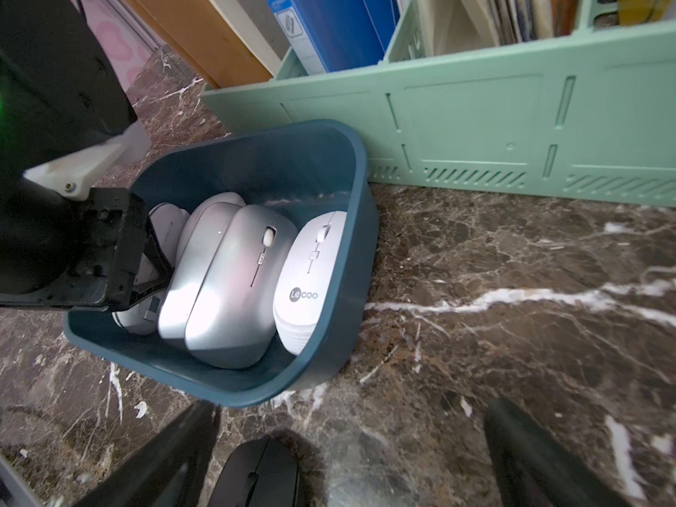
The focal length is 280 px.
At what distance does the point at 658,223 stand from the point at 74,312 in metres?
0.385

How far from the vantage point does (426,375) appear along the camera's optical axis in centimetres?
16.0

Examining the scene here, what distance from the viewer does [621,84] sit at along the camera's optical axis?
10.6 cm

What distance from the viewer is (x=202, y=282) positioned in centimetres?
19.4

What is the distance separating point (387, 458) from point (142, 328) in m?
0.211

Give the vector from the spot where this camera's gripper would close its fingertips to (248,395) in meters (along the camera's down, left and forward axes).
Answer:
(0.008, 0.043, 0.032)

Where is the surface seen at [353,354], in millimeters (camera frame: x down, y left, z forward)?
(61, -11, 183)

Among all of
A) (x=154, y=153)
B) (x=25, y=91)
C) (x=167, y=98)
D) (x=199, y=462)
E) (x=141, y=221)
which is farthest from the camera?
(x=167, y=98)

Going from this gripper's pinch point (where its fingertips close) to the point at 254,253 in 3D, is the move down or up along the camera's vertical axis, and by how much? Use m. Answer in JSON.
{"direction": "up", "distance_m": 0.051}

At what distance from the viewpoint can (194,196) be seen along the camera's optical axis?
0.298 metres

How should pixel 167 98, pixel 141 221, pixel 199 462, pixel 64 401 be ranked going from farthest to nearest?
pixel 167 98 > pixel 64 401 > pixel 141 221 > pixel 199 462

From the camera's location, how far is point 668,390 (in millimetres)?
117

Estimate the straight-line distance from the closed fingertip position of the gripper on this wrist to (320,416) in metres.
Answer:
0.093

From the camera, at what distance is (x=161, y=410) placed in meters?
0.233

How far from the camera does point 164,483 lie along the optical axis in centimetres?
7.2

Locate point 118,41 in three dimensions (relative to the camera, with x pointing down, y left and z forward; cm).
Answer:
(-45.7, 50.5, 67.2)

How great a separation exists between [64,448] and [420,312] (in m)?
0.339

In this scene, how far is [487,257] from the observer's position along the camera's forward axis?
0.561 feet

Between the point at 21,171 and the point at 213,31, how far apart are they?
0.154m

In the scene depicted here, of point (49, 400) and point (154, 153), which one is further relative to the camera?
point (154, 153)

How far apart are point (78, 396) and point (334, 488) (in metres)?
0.283

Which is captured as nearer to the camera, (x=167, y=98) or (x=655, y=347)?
(x=655, y=347)

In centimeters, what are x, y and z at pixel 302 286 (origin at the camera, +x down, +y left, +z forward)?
(2.0, 2.2, 17.9)

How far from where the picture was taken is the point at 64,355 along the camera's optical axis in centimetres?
32.6

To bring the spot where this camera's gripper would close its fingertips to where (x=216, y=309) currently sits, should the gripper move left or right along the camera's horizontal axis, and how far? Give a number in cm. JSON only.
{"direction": "left", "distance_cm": 8.1}

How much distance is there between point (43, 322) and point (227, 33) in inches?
16.26
